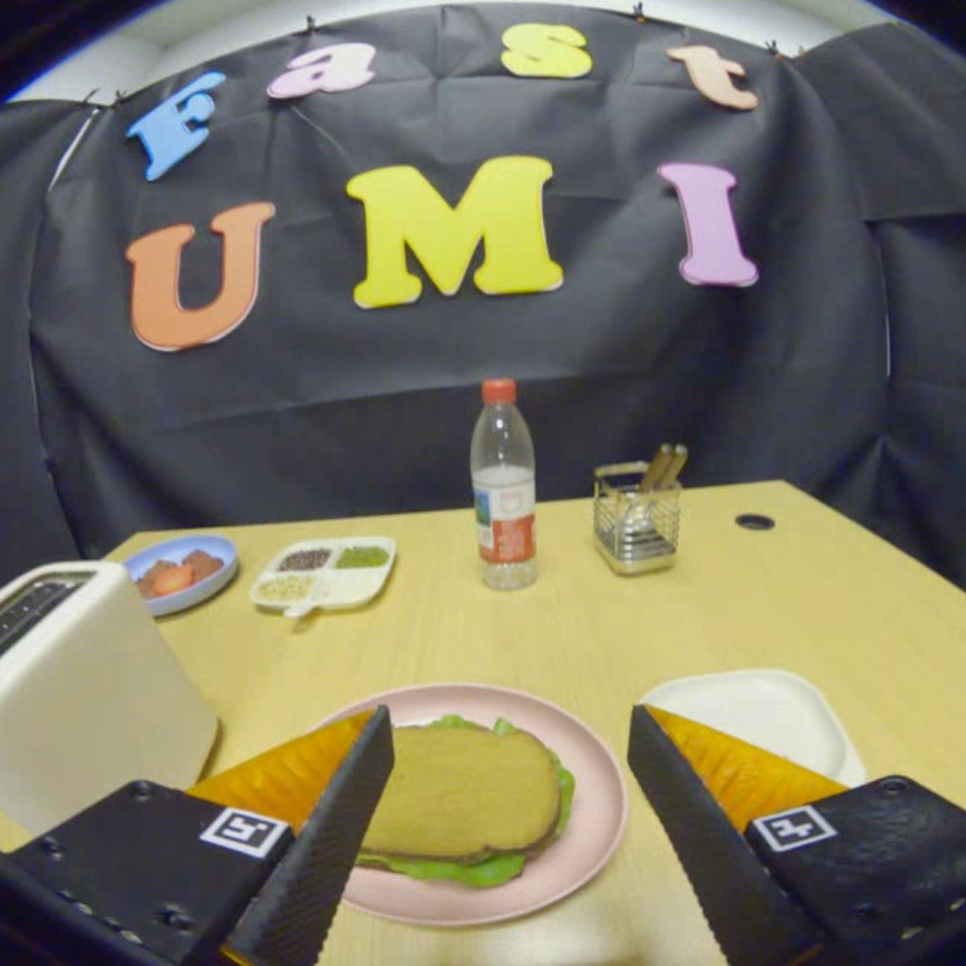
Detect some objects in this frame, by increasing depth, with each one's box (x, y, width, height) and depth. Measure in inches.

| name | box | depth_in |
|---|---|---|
| sandwich | [358, 716, 216, 172] | 7.6 |
| plastic bottle | [470, 378, 67, 212] | 17.8 |
| white divided tray | [252, 537, 146, 81] | 18.5 |
| metal wire basket | [592, 460, 89, 114] | 20.0 |
| yellow foam letter | [346, 156, 216, 153] | 27.0 |

